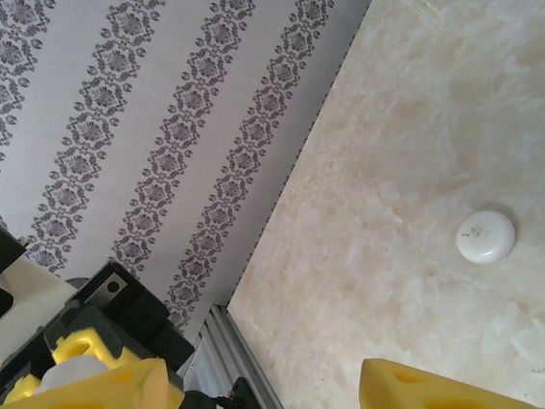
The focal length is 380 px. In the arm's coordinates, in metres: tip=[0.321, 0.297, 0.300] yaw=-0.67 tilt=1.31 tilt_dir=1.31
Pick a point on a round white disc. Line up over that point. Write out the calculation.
Round white disc: at (485, 237)
Where the gripper would land: right of the image
Offset right in the image ≈ -0.033 m
Offset up in the image ≈ 0.168 m
Image right, in the arm's axes = (cos(yaw), sin(yaw)) = (cos(-0.67), sin(-0.67)) = (0.784, -0.621)
Image up, in the arm's axes = (-sin(yaw), cos(yaw)) = (0.621, 0.784)
Move = offset right * image right + offset up * image up = -0.033 * (0.784, -0.621) + 0.168 * (0.621, 0.784) = (0.078, 0.152) m
Target = tip + move = (0.321, 0.297) + (0.078, 0.152) = (0.399, 0.449) m
Distance to move = sqrt(0.078^2 + 0.152^2) = 0.171 m
Lined up to begin with (within 0.02 m)? 0.171 >= 0.02, so no
